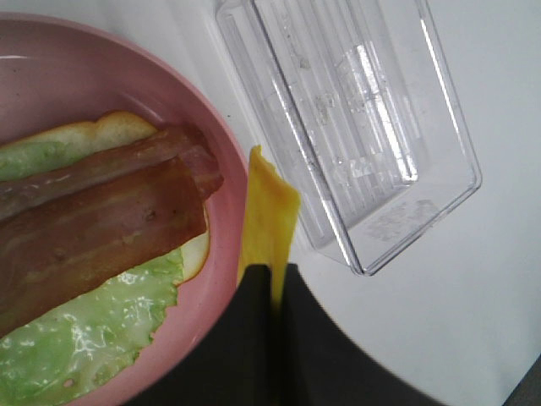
Of the point at (272, 120) and the point at (108, 175), the one sitting further away is the point at (272, 120).
The estimated distance from the point at (108, 175) to the point at (79, 200) is 0.7 inches.
The point at (161, 364) appears at a camera distance of 8.9 inches.
The point at (223, 202) has a depth from the camera of 9.6 inches.
Out of the point at (324, 57) and the point at (79, 200), closest to the camera is the point at (79, 200).
From where the picture was taken, the point at (142, 62) is about 8.2 inches away.
The point at (223, 202) lies at a distance from the point at (161, 364) of about 3.7 inches.
